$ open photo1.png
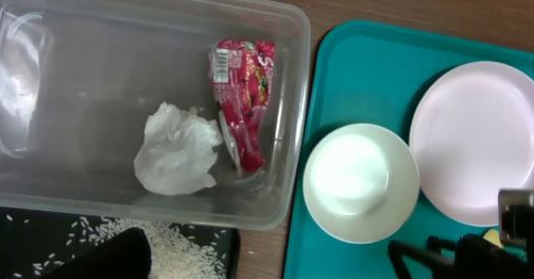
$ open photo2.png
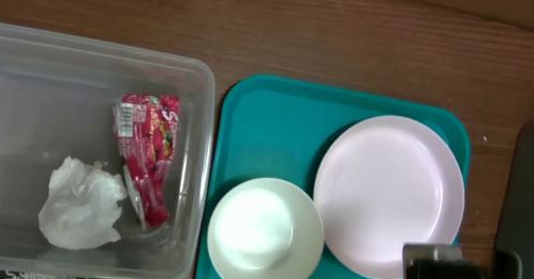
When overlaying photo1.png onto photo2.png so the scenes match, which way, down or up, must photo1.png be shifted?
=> down
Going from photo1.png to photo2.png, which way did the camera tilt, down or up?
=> up
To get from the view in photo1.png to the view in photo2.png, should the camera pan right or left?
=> right
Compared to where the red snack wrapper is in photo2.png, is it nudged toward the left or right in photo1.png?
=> right
